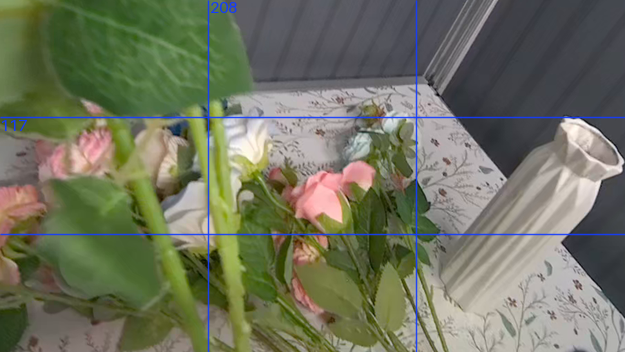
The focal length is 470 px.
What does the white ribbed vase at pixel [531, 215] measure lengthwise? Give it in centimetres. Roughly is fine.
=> Approx. 25 cm.
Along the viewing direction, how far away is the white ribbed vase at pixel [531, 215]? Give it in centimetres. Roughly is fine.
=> Approx. 48 cm.
